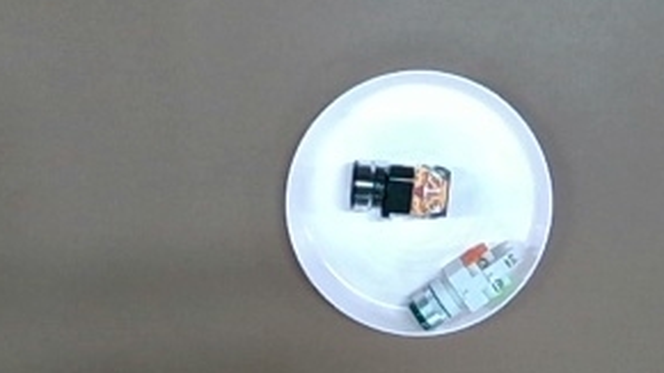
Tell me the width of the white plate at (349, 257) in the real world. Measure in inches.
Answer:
7.4 in
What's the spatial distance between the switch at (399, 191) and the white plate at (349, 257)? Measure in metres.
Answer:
0.065 m
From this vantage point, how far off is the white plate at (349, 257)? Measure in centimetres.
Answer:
63.0 cm
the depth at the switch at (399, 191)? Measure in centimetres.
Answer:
60.3 cm
